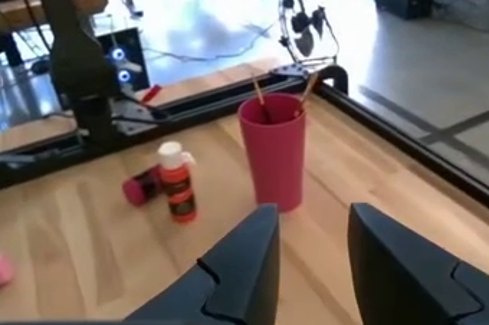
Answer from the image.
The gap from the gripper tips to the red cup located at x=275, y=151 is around 416 mm.
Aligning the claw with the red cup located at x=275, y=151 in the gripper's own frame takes 16 mm to the left and 133 mm down.
